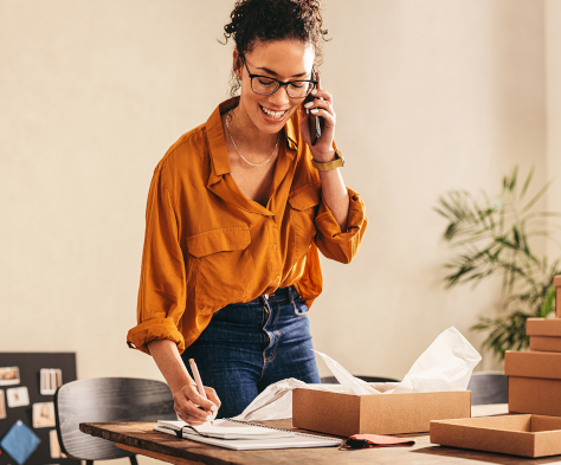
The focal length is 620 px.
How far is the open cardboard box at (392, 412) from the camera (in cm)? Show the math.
Edges: (292, 411), (470, 414)
Physical size ≈ 29.7 cm
Size in pixels = √((470 - 292)² + (414 - 411)²) = 178 px
Distance = focal length · physical size / size in pixels = 620 · 29.7 / 178 = 103.4 cm
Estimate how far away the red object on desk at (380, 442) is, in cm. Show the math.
Edges: (345, 443), (413, 439)
Physical size ≈ 10.1 cm
Size in pixels = √((413 - 345)² + (443 - 439)²) = 68 px
Distance = focal length · physical size / size in pixels = 620 · 10.1 / 68 = 92.1 cm
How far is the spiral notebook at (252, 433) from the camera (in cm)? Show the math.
Edges: (154, 427), (341, 444)
Physical size ≈ 28.1 cm
Size in pixels = √((341 - 154)² + (444 - 427)²) = 188 px
Distance = focal length · physical size / size in pixels = 620 · 28.1 / 188 = 92.7 cm
